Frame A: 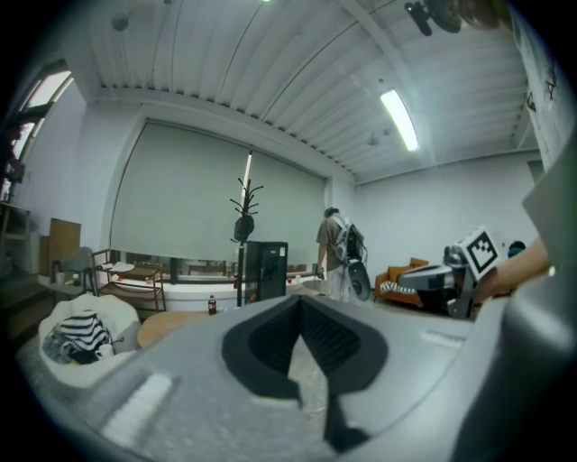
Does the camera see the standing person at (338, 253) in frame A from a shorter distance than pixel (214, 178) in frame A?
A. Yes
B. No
A
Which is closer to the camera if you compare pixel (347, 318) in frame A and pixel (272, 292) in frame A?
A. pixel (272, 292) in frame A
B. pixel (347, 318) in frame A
B
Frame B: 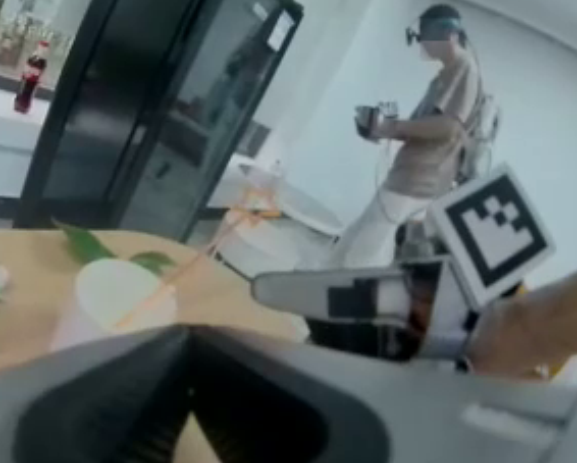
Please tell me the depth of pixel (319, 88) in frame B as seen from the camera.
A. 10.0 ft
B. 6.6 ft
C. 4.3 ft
B
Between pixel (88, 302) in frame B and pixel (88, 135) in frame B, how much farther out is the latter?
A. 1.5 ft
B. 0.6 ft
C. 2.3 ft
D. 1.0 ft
A
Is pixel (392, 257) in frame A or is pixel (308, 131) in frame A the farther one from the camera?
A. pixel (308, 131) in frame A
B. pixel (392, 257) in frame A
B
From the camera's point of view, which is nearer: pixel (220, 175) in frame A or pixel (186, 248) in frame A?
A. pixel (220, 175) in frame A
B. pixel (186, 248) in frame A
B
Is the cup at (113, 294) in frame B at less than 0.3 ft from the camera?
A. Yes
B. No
B
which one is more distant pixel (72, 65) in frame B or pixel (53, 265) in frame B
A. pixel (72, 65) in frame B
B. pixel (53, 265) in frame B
A
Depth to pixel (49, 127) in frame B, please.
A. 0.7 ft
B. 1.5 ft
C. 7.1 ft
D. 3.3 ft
B
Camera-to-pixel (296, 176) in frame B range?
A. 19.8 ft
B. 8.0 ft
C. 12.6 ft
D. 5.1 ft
B
